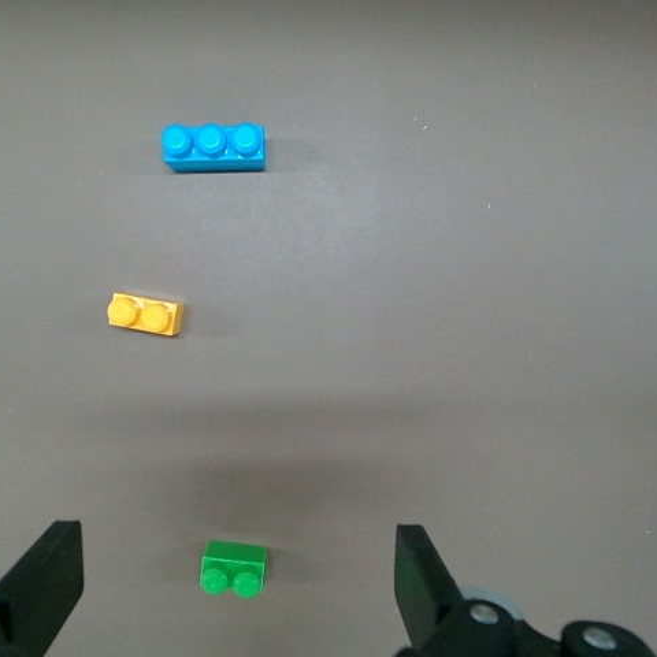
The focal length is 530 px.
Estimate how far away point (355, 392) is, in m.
0.548
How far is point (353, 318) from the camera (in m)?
0.542
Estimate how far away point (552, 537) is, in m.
0.557
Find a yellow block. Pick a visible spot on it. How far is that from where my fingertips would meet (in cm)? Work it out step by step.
Where the fingertips would meet: at (242, 535), depth ≈ 16.4 cm
Yellow block: at (153, 315), depth ≈ 49.9 cm
Forward = object depth - fingertip depth = 49.9 - 16.4 = 33.5 cm
Right of the fingertips ≈ -10.4 cm
Down from the fingertips ≈ -8.0 cm
Distance = √(forward² + right² + down²) = √(33.5² + (-10.4)² + (-8.0)²) = 36.0 cm
